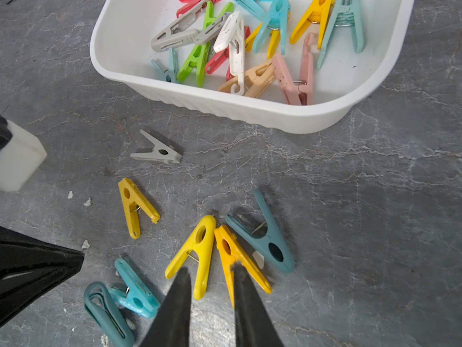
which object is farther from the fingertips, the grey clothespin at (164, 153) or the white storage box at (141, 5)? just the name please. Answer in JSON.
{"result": "white storage box"}
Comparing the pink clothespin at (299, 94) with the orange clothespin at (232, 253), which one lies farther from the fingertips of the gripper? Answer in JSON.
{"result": "pink clothespin"}
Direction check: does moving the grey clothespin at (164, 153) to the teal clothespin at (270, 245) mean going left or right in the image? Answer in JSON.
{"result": "right"}
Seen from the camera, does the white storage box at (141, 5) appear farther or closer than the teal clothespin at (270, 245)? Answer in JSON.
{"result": "farther"}
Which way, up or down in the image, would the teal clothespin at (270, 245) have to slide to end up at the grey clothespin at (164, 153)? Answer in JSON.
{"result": "up"}
